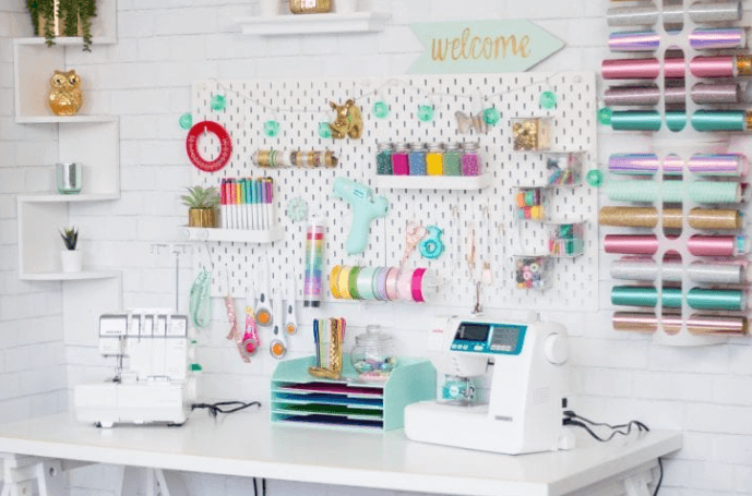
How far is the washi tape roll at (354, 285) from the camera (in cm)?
432.0
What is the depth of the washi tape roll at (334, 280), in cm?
434.8
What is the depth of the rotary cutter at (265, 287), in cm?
454.7
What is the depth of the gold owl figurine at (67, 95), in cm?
472.3
